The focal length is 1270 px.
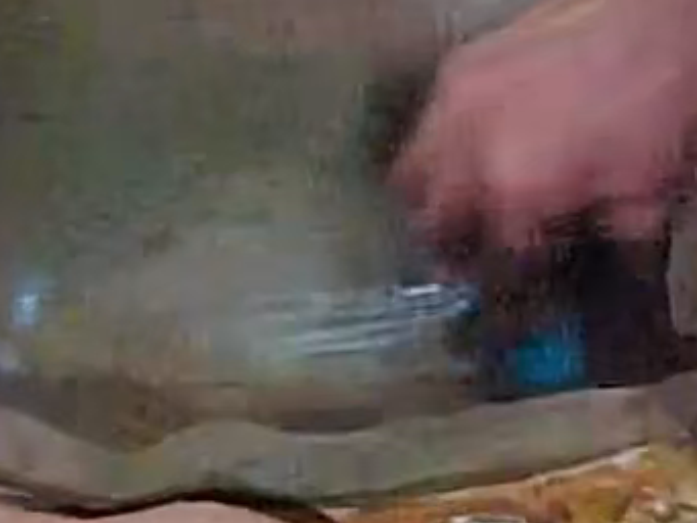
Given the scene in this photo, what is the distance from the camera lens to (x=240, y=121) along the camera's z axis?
506 mm

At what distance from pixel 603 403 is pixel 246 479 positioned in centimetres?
9.2

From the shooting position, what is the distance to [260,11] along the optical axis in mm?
495

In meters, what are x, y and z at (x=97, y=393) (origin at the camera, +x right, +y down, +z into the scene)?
(-0.095, 0.049, 0.474)

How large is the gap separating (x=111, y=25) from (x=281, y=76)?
7.0 cm

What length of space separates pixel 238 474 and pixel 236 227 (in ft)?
0.663

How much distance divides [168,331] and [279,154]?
3.31 inches

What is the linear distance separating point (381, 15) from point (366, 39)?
0.037 ft

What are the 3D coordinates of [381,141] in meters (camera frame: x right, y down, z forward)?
(0.013, -0.048, 0.513)

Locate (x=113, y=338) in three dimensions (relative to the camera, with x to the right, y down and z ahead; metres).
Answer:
(-0.090, 0.029, 0.484)

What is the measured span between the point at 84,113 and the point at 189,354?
0.102 m

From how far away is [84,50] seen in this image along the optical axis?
48.5 centimetres

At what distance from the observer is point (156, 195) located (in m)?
0.500

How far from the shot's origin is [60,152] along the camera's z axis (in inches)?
19.18

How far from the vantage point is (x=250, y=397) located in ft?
1.597

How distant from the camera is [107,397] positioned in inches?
18.68

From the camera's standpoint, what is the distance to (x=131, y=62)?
0.492 metres

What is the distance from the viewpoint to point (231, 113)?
1.656ft
